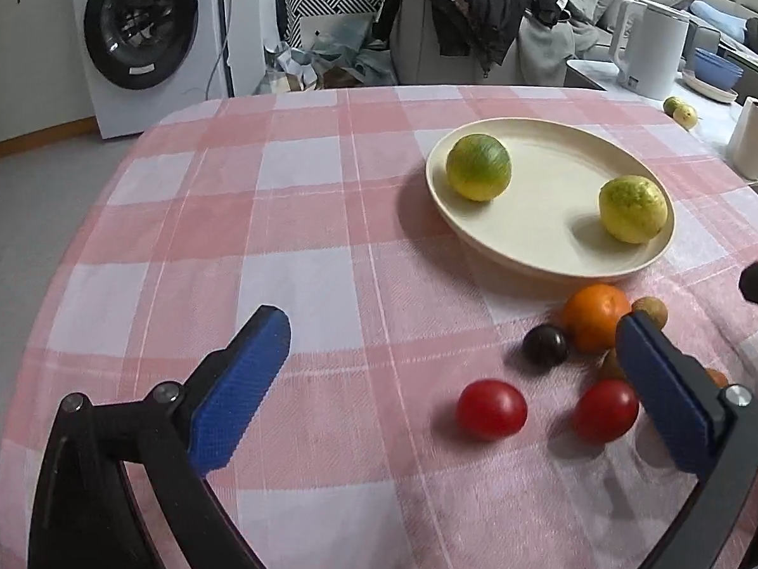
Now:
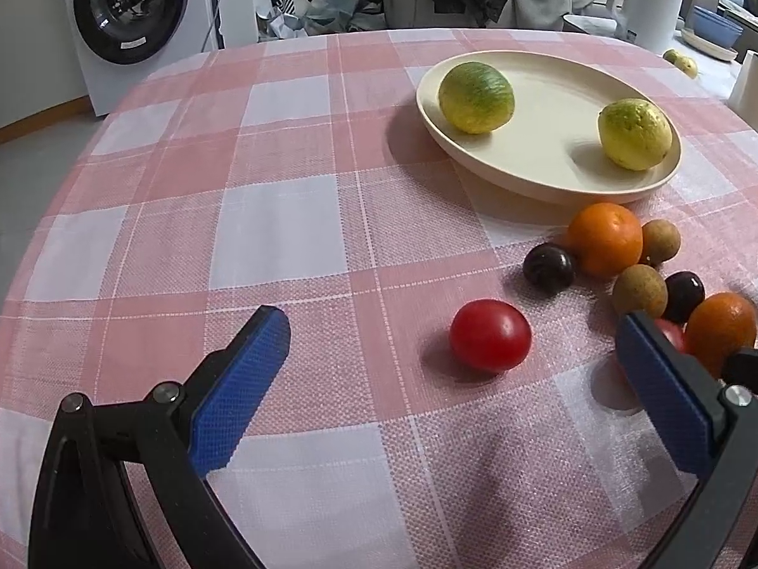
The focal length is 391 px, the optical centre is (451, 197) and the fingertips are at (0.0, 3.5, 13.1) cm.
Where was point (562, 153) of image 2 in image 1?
[562, 228]
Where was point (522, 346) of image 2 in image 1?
[519, 417]
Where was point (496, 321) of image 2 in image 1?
[497, 397]
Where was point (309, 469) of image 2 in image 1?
[333, 517]
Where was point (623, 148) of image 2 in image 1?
[620, 223]
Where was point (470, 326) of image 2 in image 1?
[474, 401]
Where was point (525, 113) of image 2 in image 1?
[527, 184]
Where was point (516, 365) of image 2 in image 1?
[514, 432]
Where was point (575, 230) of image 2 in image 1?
[570, 312]
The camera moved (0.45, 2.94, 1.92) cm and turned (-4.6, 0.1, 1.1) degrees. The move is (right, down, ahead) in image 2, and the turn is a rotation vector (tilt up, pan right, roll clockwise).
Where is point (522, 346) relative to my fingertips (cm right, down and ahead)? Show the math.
Match in image 1: (519, 417)
Lens distortion: too large to triangulate
Estimated depth ≈ 14.7 cm
Right of the camera ≈ 2.8 cm
Down from the camera ≈ 6.0 cm
Offset = (right, down, depth) - fingertips = (2.8, 6.0, 14.7) - (0.0, 3.5, 13.1) = (2.8, 2.5, 1.6) cm
Between the fingers? no
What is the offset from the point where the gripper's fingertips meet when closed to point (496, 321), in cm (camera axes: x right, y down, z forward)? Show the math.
Match in image 1: (497, 397)
Lens distortion: too large to triangulate
Estimated depth ≈ 14.8 cm
Right of the camera ≈ 1.7 cm
Down from the camera ≈ 4.9 cm
Offset = (right, down, depth) - fingertips = (1.7, 4.9, 14.8) - (0.0, 3.5, 13.1) = (1.7, 1.4, 1.7) cm
Between the fingers? maybe
